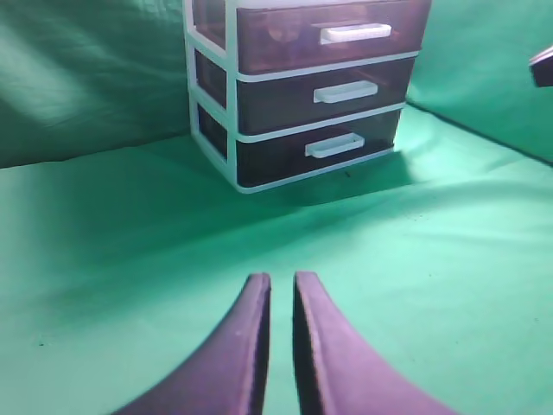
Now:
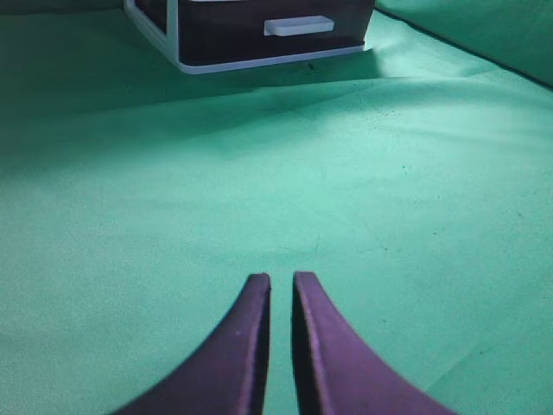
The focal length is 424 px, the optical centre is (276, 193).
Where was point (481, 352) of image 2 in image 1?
out of view
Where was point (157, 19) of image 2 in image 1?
[219, 144]
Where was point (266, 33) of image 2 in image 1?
[307, 154]
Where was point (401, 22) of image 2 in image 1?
[429, 114]
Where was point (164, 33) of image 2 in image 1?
[225, 158]
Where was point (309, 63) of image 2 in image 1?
[346, 171]
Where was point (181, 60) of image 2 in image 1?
[238, 183]
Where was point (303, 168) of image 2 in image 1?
[343, 282]
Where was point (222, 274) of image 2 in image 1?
[280, 389]
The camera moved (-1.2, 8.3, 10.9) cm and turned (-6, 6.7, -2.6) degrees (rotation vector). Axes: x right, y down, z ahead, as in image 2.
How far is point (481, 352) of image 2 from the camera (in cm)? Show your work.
Match in image 1: out of view, so can't triangulate
Depth by eye ≈ 30.9 cm
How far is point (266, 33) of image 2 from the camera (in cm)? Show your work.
Match in image 1: (307, 154)
Lens distortion: small
With the camera's turn undone = (307, 154) rotated by (6, -6.7, 2.6) degrees = (260, 109)
Parallax in y = 109 - 33 = 76 px
Pixels from centre = 109 - 193 = -84 px
Depth = (focal length * move down - pixels from centre * move ahead) / parallax = (424 * 8.3 - (-84) * 10.9) / 76 = (3519.2 - (-915.6)) / 76 = 4434.8 / 76 = 58.4 cm
